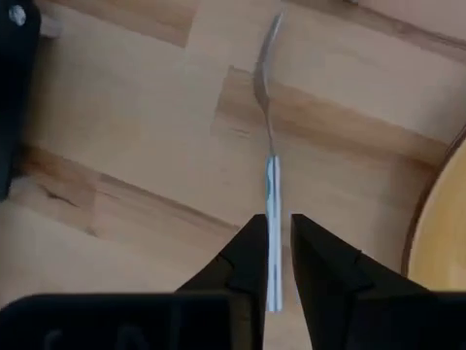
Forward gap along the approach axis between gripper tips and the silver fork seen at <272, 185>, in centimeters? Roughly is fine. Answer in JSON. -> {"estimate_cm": 9}
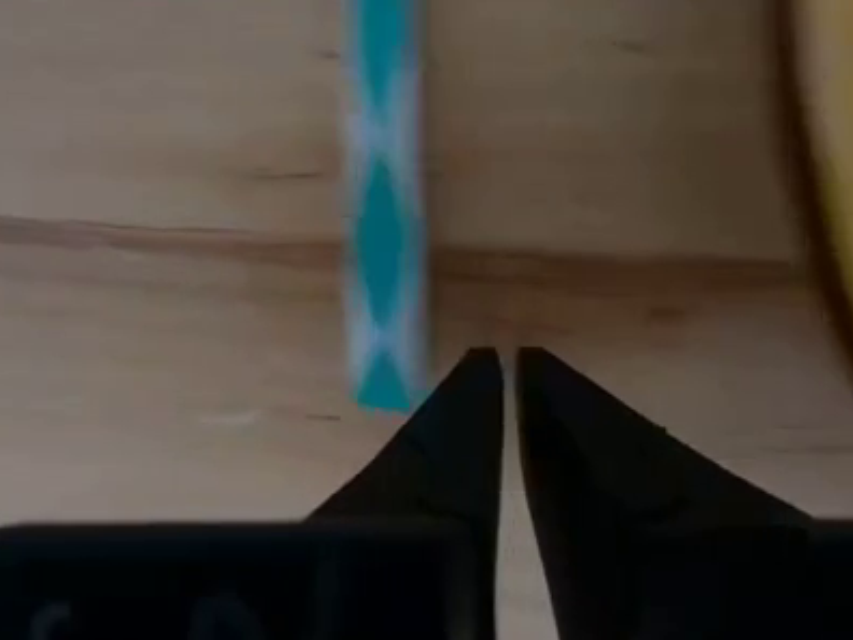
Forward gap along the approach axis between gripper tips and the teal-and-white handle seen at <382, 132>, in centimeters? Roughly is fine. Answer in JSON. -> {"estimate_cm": 1}
